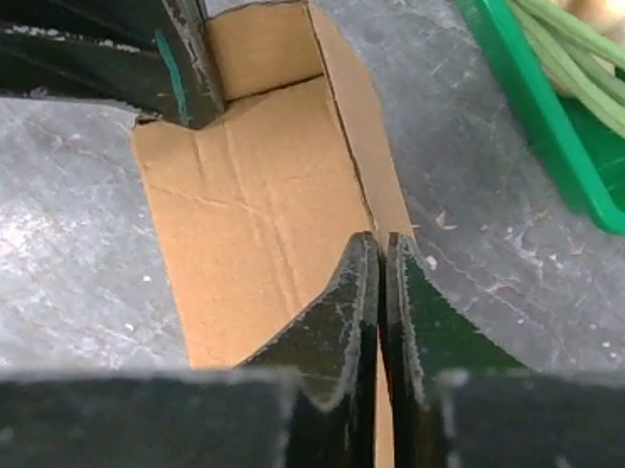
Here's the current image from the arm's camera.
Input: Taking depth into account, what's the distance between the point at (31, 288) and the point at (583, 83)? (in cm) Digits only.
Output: 30.3
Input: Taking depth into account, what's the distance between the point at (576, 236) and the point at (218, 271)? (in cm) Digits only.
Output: 26.9
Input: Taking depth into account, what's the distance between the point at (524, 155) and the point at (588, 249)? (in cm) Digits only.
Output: 6.9
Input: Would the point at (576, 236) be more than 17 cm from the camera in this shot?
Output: yes
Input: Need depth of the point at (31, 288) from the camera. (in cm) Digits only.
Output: 36.4
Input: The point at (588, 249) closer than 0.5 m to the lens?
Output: yes
